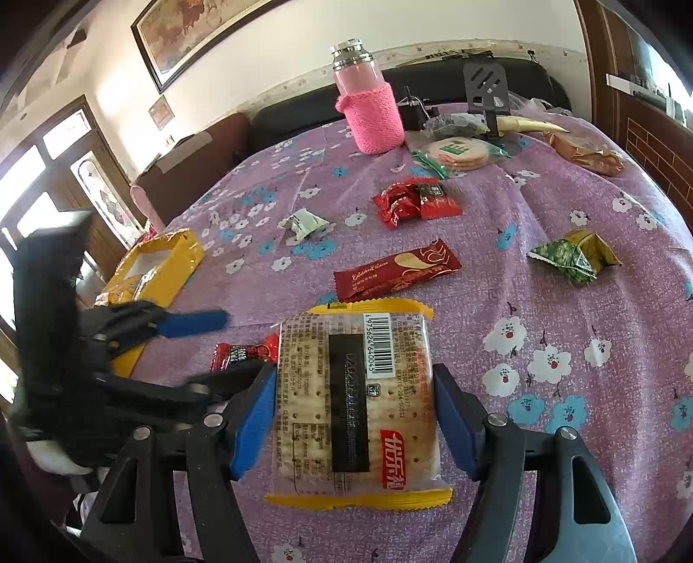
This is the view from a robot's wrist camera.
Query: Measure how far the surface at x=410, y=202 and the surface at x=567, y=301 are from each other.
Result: 0.153 metres
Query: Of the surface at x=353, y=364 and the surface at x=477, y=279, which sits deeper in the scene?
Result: The surface at x=477, y=279
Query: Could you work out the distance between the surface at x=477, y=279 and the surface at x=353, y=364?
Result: 0.106 metres
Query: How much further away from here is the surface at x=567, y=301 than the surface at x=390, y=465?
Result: 0.040 metres
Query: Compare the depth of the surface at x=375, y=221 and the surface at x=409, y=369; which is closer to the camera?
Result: The surface at x=409, y=369
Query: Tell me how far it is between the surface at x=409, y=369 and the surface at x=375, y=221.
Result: 0.167 metres
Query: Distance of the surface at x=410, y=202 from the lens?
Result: 0.223 metres
